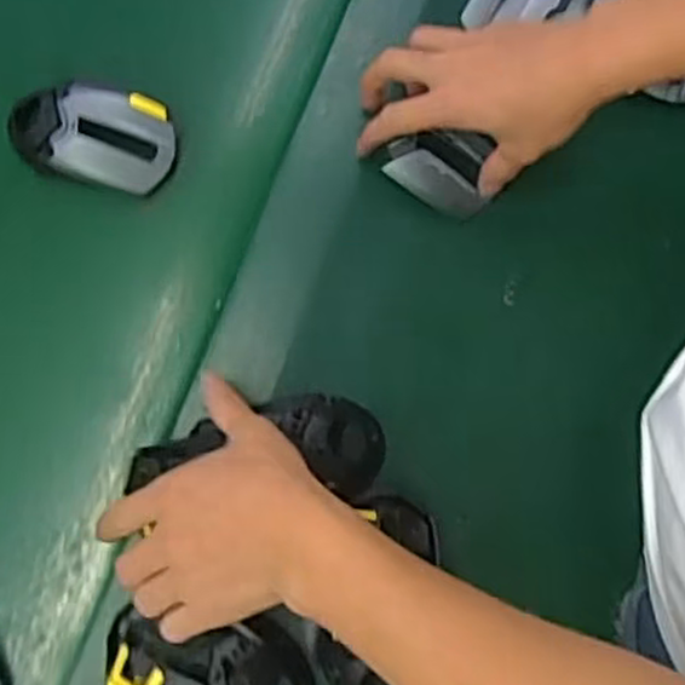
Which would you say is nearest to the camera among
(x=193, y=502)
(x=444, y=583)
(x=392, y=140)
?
(x=444, y=583)

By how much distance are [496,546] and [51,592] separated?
10.66 inches

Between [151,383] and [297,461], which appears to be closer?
[297,461]

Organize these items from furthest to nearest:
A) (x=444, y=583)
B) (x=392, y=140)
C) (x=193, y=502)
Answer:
1. (x=392, y=140)
2. (x=193, y=502)
3. (x=444, y=583)

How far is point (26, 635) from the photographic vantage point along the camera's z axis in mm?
559

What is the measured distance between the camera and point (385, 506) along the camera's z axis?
55.1 cm

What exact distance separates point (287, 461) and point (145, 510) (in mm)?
90

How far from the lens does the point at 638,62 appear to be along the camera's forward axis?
1.504 feet

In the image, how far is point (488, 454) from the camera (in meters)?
0.596

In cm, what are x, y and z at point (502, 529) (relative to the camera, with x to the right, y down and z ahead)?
(9.7, 11.1, 58.8)

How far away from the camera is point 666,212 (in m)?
0.596

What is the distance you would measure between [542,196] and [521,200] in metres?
0.015

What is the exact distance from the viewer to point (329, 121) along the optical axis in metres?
0.594

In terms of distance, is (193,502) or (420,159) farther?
(420,159)

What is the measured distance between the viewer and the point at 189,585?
472mm

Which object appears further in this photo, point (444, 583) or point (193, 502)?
point (193, 502)

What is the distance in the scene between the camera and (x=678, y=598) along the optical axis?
46.9cm

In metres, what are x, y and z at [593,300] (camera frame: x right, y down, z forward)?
(0.161, -0.029, 0.599)

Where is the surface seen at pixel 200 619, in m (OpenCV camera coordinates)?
(-0.073, 0.136, 0.475)

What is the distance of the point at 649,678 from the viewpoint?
0.375 meters

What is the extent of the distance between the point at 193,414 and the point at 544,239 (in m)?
0.253

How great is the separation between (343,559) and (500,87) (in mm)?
264

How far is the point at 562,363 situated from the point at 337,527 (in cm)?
23.3
